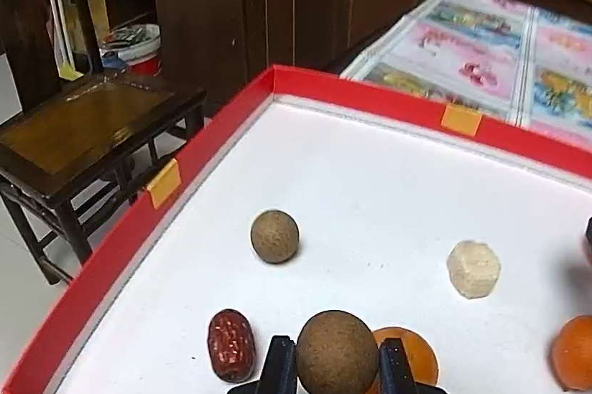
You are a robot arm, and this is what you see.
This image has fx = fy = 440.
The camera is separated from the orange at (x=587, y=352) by 15.3 centimetres.
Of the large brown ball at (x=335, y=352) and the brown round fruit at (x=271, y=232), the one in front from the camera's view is the large brown ball.
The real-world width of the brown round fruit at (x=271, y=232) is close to 2.2 centimetres.
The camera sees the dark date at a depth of 15.6 centimetres.
